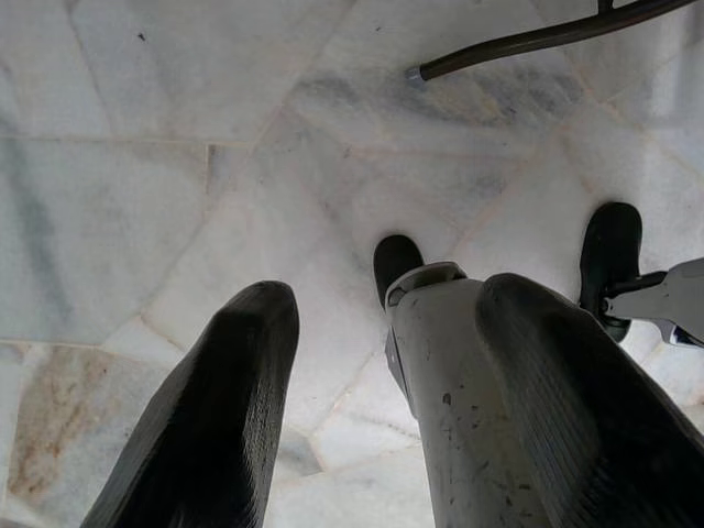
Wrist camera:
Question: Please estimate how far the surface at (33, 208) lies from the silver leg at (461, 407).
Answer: 30.3 inches

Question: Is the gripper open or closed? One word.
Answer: Open

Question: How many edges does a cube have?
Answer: Twelve edges

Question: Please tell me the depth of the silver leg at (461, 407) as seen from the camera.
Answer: 5.6 inches

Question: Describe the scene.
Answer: Two dark gripper fingers reach over a pale stone floor with irregular slabs and grey and brown markings. Between and beside them are light grey leg-like parts with black ends, one of them scuffed. A dark curved tube with a pale tip enters from the top right.

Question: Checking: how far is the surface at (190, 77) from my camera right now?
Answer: 25.6 inches

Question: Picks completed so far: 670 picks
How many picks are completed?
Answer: 670 picks

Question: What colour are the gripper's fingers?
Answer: The gripper's fingers are black.

